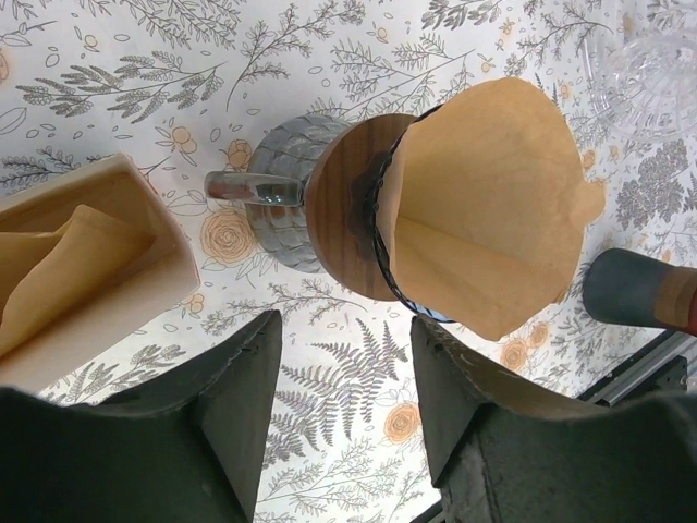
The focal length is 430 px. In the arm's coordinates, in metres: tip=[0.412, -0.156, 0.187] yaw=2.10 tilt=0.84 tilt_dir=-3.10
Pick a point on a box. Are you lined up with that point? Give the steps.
Box: at (51, 198)
Where the gripper would land if lowered straight down: (234, 260)
Error right in the picture ≈ -0.091 m
Error up in the picture ≈ 0.042 m
Picture right, in the arm's axes = (cos(yaw), sin(yaw)) = (cos(2.10), sin(2.10)) = (-0.505, 0.863)
Picture up, in the arm's axes = (-sin(yaw), cos(yaw)) = (-0.863, -0.505)
Move = error right * picture right + error up * picture up = -0.091 * (-0.505, 0.863) + 0.042 * (-0.863, -0.505) = (0.010, -0.100) m
New position = tip + move = (0.412, -0.156) + (0.010, -0.100) = (0.422, -0.256) m
Distance to move = sqrt(0.010^2 + (-0.100)^2) = 0.100 m
Lined up (within 0.02 m)? 0.100 >= 0.02, so no
